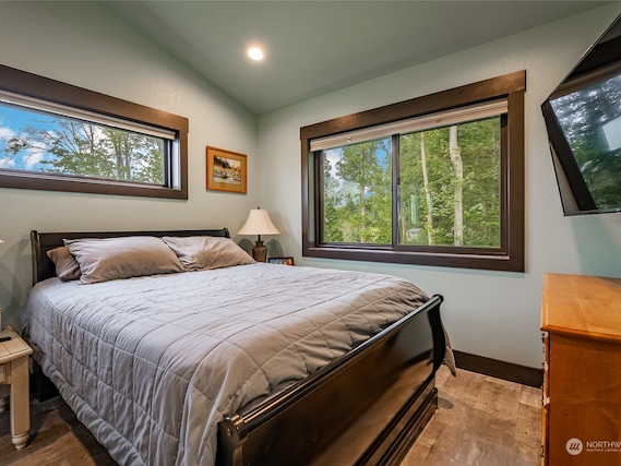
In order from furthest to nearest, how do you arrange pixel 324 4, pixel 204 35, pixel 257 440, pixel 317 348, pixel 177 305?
pixel 204 35 > pixel 324 4 > pixel 177 305 > pixel 317 348 > pixel 257 440

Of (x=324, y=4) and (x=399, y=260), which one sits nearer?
(x=324, y=4)

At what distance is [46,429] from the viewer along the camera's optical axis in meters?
1.62

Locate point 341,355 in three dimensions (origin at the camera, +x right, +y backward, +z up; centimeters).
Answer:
(11, -110, -44)

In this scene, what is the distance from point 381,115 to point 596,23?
1424mm

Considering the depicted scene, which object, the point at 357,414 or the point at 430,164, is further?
the point at 430,164

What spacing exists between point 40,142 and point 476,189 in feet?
11.2

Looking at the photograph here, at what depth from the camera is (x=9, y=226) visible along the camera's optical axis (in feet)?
6.55

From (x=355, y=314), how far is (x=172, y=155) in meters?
2.62

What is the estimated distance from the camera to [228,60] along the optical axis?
9.53ft

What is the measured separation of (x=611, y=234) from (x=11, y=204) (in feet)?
12.7

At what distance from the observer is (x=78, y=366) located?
1.31m

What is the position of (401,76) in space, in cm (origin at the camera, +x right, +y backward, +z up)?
(79, -272, 136)

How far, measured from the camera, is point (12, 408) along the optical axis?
1.46 m

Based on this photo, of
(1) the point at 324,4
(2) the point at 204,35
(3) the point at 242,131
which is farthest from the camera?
(3) the point at 242,131

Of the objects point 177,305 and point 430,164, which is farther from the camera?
point 430,164

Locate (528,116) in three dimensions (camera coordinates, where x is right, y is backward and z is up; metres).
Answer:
(1.50, -2.18, 0.80)

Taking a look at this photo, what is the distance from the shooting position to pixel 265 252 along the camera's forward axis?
11.2ft

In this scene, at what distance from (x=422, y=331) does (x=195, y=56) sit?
307 cm

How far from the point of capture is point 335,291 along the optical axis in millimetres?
1553

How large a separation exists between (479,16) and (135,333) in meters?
2.75

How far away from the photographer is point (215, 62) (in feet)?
9.70

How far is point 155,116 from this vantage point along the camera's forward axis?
110 inches
